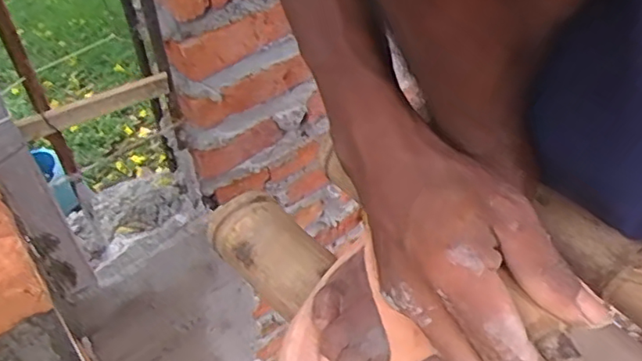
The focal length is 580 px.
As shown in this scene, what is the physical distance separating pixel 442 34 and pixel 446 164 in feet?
0.268

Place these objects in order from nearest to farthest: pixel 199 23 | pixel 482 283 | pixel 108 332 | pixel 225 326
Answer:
pixel 482 283
pixel 199 23
pixel 108 332
pixel 225 326

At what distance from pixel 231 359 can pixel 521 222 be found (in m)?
0.652

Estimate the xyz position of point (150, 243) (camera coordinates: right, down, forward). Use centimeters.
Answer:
(-18.3, 6.8, 60.8)

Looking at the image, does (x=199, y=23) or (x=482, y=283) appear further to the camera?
(x=199, y=23)

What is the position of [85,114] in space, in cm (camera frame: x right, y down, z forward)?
(-20.3, -5.7, 48.6)

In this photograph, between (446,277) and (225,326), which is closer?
(446,277)

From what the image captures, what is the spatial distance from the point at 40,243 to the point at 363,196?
0.324 metres

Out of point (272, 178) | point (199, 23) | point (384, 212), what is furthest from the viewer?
point (272, 178)

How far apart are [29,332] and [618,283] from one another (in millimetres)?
425

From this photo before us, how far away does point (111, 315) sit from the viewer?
613mm

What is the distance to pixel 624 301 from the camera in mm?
458

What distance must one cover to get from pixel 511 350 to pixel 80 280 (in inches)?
17.19

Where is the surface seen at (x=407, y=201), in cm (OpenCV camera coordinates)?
(4.3, 1.1, 29.5)

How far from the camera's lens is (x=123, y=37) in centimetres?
271.6

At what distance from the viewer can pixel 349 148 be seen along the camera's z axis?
0.327 meters

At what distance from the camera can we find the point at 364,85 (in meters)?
0.319

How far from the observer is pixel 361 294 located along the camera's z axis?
14.83 inches

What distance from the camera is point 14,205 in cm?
45.9

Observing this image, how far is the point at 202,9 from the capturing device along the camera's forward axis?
0.506 meters

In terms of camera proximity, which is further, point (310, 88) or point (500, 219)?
point (310, 88)

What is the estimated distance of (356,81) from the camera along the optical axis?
1.060ft

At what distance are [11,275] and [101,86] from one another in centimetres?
249.9
